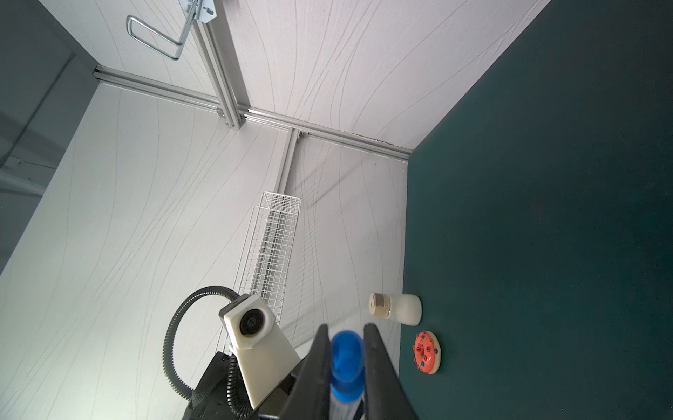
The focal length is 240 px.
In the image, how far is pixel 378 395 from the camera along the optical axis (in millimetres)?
61

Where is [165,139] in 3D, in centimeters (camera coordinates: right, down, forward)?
(-50.6, -17.0, 66.2)

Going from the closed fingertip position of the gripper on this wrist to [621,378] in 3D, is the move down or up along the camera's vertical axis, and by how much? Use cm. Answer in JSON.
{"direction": "down", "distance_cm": 9.5}

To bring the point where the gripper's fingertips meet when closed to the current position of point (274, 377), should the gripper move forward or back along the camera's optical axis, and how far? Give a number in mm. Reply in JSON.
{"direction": "forward", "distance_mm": 98}

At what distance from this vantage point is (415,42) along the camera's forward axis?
469 mm

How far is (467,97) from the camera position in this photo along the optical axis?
20.62 inches

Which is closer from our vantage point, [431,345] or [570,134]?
[570,134]

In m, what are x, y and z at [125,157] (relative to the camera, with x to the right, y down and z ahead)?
(-0.584, -0.117, 0.626)

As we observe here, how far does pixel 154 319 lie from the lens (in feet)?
1.798

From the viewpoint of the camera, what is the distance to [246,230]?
0.642 m

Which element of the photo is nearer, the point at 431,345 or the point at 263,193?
the point at 431,345

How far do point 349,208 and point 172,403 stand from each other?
0.593 m

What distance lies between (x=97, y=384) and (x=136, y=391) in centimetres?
7.8

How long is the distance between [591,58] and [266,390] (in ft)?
1.584

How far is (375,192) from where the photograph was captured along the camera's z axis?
0.762m

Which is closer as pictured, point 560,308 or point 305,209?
point 560,308

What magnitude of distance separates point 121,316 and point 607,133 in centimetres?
89.9

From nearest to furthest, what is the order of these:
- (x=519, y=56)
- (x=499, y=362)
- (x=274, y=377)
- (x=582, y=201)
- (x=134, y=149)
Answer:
(x=274, y=377) → (x=582, y=201) → (x=499, y=362) → (x=519, y=56) → (x=134, y=149)

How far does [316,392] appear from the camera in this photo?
6.2 centimetres

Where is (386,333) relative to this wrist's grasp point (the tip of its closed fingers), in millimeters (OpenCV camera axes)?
(109, 267, 527)

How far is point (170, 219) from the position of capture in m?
0.610

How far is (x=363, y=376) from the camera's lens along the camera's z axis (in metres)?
0.079

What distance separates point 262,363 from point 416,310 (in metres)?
0.413

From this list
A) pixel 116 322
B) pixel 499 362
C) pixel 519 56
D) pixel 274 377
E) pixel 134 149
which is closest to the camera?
pixel 274 377

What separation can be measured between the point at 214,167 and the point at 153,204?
17.2cm

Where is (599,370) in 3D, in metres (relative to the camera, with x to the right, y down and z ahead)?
(0.243, 0.148, 0.225)

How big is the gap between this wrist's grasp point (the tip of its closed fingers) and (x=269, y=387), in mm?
142
